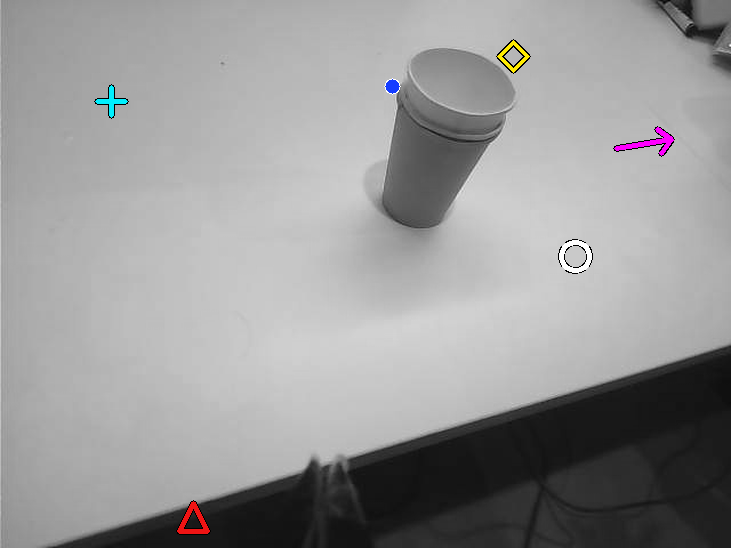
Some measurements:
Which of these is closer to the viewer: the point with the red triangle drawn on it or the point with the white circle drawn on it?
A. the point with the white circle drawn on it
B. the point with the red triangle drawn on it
B.
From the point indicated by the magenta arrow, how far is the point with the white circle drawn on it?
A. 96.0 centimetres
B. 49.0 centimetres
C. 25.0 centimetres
C.
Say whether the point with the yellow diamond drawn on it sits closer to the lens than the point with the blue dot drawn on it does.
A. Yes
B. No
B.
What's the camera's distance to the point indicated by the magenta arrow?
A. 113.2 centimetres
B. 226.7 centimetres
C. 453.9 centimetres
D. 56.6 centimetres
D.
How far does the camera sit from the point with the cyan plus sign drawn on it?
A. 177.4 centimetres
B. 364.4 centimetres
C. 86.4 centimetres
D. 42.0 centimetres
D.
